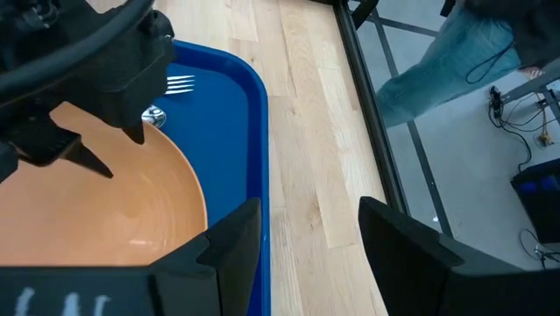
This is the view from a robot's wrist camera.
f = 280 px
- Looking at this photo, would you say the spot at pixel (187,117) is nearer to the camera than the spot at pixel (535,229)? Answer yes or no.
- Yes
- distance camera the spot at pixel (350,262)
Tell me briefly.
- Close to 34.8 cm.
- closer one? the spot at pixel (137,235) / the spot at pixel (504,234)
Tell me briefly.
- Closer: the spot at pixel (137,235)
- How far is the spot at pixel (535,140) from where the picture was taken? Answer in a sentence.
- The depth is 226.4 cm.
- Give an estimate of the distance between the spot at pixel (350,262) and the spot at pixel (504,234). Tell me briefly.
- Approximately 191.2 cm.
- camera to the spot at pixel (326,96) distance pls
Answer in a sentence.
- It's about 43.8 cm away.
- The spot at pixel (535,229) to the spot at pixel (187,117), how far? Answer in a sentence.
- It comes to 239.4 cm.
